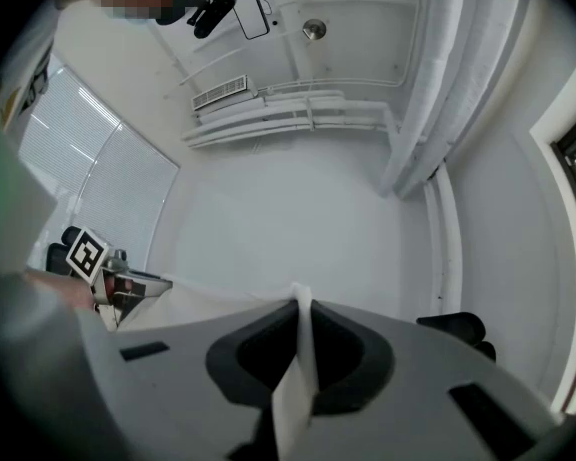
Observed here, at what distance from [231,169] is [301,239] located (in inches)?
59.28

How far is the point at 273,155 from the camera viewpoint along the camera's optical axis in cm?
191.3

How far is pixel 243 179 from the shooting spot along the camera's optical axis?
1.929 m

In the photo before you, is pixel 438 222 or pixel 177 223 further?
pixel 177 223

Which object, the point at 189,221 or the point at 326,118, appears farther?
the point at 189,221

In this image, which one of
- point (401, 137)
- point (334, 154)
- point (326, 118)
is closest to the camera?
point (401, 137)

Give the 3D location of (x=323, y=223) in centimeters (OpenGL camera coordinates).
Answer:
(34.9, 6.8, -144.9)

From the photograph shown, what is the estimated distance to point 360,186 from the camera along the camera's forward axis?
144.5cm

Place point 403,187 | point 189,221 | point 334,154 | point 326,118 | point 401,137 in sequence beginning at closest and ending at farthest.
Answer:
1. point 401,137
2. point 403,187
3. point 326,118
4. point 334,154
5. point 189,221

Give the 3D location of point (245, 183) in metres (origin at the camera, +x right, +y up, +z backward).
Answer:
(-0.562, 0.611, -1.895)

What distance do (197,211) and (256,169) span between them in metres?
1.048

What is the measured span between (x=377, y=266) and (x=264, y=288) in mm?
1083

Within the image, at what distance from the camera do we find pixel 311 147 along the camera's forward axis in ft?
5.833

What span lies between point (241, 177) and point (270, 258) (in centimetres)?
118.9

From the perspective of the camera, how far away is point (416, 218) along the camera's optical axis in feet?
3.864

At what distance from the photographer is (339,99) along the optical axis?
1.206 m

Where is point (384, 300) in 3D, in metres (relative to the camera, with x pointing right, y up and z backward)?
(0.823, -0.619, -1.091)

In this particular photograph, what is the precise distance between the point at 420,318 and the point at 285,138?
2365 mm

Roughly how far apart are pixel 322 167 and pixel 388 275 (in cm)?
134.0

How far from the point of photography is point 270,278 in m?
1.448

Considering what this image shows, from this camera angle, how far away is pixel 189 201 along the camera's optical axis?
2.157 meters

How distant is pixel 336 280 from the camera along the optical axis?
1270 mm

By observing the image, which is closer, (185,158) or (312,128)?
(312,128)
